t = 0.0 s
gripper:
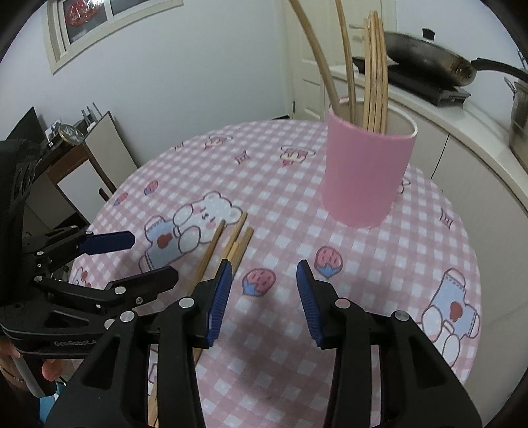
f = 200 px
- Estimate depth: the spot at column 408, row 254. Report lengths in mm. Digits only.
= 163
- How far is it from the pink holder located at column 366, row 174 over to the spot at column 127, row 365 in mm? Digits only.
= 180
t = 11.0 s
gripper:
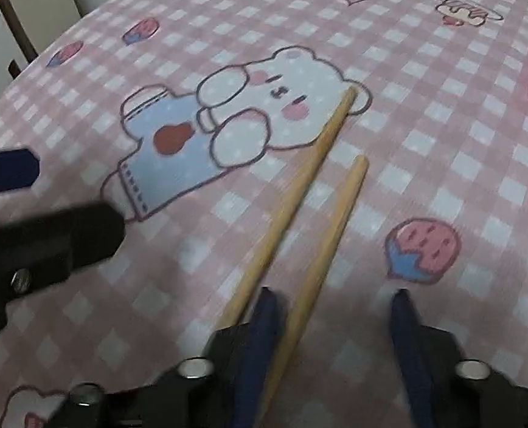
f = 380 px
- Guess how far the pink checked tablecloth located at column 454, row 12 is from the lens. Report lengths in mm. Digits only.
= 207
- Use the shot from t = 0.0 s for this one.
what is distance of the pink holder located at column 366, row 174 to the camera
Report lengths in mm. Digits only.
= 144
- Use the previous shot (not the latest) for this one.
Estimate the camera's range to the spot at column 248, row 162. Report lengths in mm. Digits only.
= 285
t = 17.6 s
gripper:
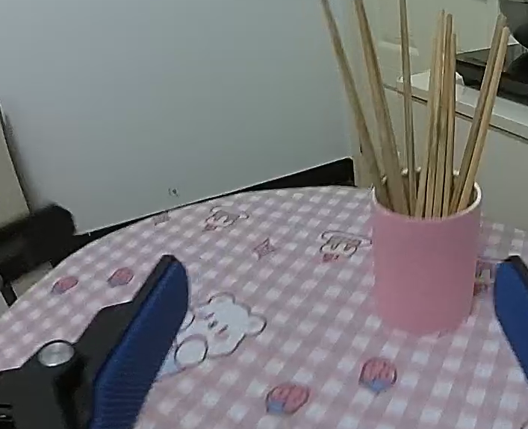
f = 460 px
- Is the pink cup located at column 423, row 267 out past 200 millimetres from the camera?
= yes
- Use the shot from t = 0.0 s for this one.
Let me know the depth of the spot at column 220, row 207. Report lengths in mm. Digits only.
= 237
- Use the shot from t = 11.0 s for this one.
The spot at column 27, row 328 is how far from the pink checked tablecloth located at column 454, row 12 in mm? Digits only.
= 305
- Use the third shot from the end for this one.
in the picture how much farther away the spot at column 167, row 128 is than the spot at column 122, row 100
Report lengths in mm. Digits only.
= 317
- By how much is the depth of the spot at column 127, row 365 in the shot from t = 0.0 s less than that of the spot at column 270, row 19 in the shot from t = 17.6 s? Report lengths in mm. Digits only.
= 1589
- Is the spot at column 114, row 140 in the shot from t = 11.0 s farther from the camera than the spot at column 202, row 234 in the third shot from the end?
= no
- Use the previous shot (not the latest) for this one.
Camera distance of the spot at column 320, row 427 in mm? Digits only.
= 104
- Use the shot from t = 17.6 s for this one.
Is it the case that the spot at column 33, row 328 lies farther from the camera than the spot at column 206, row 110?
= no
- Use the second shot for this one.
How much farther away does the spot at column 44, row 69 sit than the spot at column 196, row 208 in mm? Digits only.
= 83
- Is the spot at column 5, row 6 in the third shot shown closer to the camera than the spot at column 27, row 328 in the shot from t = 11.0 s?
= no
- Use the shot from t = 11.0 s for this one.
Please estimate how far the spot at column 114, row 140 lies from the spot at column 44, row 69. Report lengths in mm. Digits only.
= 128
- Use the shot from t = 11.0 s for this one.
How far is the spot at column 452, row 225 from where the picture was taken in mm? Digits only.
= 131
